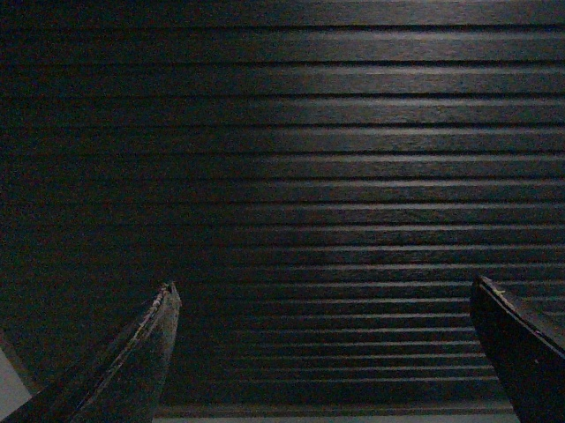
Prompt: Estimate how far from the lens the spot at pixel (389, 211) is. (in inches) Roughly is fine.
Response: 13 in

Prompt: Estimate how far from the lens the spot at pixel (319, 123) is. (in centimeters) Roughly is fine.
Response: 28 cm

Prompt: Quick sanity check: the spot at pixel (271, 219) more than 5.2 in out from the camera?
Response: yes

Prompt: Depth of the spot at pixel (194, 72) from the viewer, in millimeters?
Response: 254 mm

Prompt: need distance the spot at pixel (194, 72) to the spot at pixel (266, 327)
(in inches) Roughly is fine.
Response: 11 in

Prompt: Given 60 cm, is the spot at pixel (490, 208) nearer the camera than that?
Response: yes

